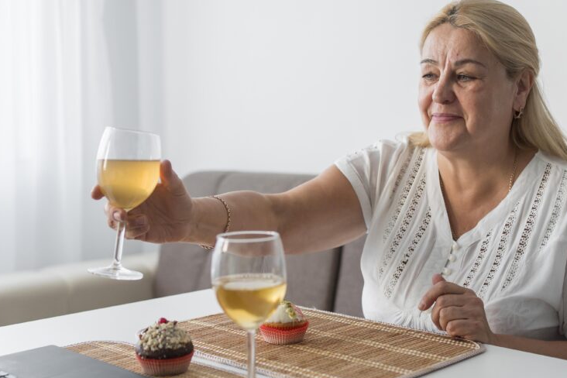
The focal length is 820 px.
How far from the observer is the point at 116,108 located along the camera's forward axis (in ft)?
11.6

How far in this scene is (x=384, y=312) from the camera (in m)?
1.73

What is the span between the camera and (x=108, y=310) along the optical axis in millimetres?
1510

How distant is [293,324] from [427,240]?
598 millimetres

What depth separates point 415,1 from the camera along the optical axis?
105 inches

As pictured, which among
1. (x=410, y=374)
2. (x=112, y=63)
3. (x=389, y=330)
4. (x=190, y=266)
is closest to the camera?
(x=410, y=374)

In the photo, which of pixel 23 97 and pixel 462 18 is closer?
pixel 462 18

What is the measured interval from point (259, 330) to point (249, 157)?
2.02 metres

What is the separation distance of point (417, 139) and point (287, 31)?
1279 millimetres

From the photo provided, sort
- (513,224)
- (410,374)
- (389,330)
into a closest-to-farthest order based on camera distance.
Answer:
(410,374)
(389,330)
(513,224)

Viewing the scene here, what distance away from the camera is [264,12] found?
319 cm

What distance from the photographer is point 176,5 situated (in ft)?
11.7

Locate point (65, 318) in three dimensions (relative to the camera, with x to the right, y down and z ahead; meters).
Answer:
(-0.39, 0.23, 1.45)

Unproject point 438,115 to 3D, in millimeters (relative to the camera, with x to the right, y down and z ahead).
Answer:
(329, -158, 1754)

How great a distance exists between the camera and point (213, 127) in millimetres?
3434

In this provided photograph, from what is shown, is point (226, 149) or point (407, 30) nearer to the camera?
point (407, 30)

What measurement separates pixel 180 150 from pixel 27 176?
676 millimetres

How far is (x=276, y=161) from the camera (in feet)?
10.4

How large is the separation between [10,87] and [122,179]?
2.13m

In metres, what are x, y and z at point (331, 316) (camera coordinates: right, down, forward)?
(0.08, 0.22, 1.44)

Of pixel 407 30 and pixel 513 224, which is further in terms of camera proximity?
pixel 407 30

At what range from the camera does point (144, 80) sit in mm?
3627

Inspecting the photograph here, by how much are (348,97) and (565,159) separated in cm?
120
